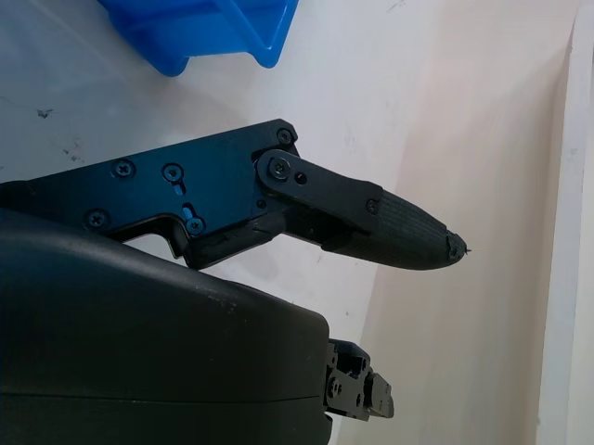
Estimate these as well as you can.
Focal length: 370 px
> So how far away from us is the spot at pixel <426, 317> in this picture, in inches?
roughly 25in
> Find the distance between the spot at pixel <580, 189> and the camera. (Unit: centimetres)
roughly 47cm
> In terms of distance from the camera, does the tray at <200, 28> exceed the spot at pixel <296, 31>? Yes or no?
no
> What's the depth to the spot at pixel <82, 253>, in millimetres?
roughly 53mm
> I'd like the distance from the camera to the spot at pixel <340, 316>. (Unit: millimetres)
roughly 489mm
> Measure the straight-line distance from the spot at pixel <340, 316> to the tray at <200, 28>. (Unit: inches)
roughly 16in
